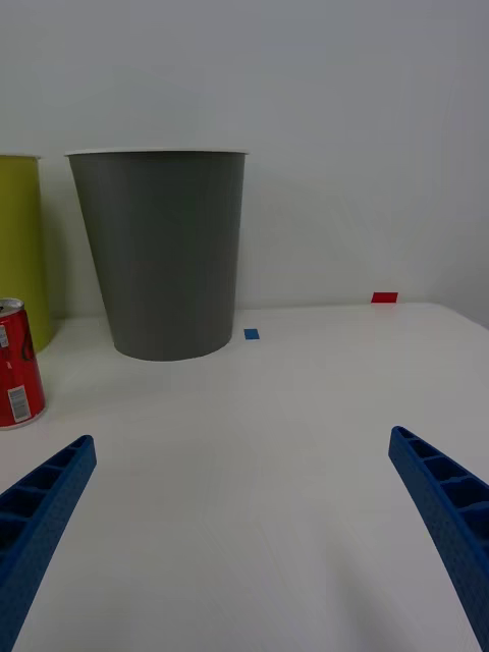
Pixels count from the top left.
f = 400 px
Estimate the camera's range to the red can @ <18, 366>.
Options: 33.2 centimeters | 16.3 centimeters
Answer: 33.2 centimeters
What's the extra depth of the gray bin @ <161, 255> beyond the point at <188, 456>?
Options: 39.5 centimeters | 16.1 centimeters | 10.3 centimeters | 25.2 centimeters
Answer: 10.3 centimeters
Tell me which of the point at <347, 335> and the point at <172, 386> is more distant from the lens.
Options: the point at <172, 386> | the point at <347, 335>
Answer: the point at <347, 335>
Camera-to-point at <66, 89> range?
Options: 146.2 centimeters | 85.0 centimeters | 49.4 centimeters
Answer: 49.4 centimeters
